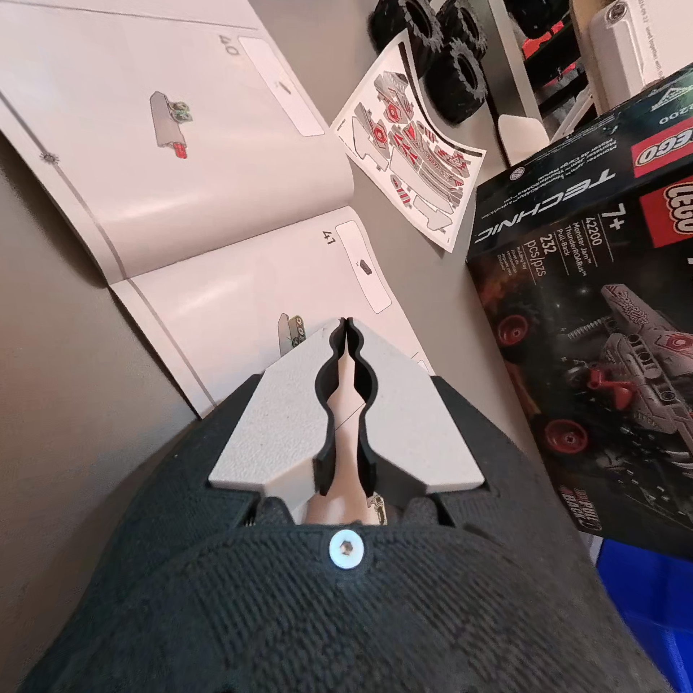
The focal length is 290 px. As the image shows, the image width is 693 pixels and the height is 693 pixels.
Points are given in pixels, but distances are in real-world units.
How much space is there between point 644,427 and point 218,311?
0.896ft

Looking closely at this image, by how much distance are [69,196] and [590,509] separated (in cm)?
37.3

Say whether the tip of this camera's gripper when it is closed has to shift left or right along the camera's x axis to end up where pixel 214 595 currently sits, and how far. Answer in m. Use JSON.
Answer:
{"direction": "left", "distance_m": 0.020}

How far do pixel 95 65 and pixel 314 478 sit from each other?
0.500 ft

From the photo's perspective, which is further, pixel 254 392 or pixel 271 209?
pixel 271 209

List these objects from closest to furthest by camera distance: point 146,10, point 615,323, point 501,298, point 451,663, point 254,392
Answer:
point 451,663 < point 254,392 < point 146,10 < point 615,323 < point 501,298

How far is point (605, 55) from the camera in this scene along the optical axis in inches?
8.79

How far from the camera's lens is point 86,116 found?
9.0cm

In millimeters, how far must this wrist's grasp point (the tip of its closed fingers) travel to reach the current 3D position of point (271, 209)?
62

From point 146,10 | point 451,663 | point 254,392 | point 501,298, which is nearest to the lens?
point 451,663

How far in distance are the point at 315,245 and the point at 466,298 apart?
139mm

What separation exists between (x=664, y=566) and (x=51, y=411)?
450 mm

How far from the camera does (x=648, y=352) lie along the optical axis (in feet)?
0.590

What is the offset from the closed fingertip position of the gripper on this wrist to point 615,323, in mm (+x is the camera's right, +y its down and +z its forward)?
(172, 0, 33)

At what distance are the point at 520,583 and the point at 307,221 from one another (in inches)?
6.06

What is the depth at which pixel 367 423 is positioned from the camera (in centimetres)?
7.8

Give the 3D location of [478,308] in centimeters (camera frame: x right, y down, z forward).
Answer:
(11.0, -3.2, 24.1)

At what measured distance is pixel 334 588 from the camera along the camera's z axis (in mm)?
45

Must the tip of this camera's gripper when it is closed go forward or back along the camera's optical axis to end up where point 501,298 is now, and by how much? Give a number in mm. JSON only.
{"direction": "forward", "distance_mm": 79}

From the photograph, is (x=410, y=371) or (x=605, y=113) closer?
(x=410, y=371)

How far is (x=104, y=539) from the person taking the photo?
0.298 feet

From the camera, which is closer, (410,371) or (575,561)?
(575,561)

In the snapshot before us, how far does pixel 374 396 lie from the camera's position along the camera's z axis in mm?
87

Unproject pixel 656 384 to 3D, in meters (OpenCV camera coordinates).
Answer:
(0.195, 0.024, 0.183)

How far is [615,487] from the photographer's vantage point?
0.224 metres

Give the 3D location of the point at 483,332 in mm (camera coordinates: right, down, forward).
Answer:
(113, -12, 239)

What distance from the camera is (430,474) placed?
0.215ft
